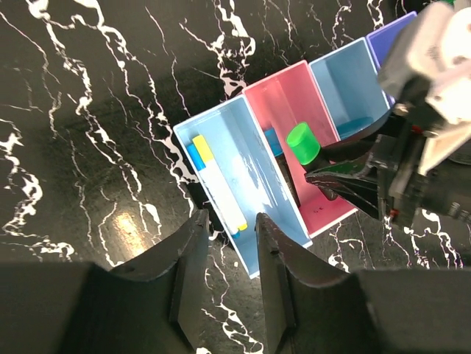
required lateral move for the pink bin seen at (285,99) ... right
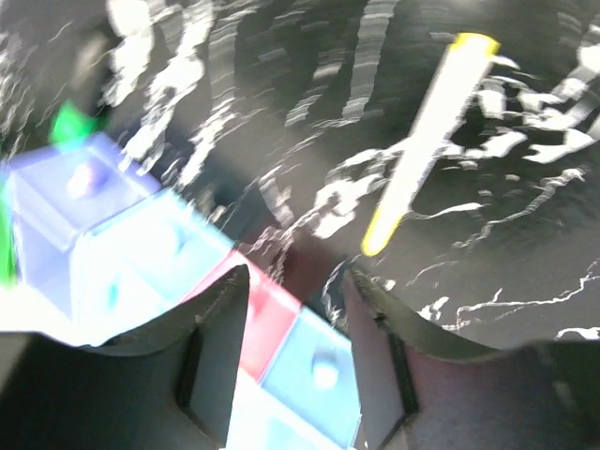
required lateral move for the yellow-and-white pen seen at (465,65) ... right
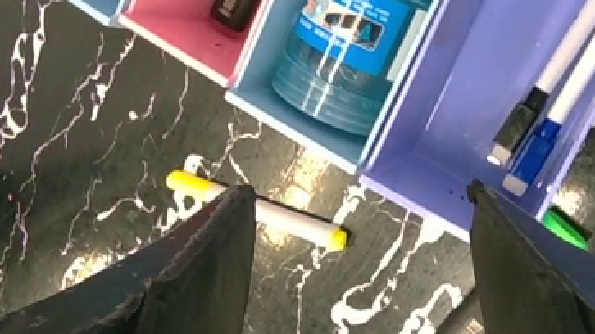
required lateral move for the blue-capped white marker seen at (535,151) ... right
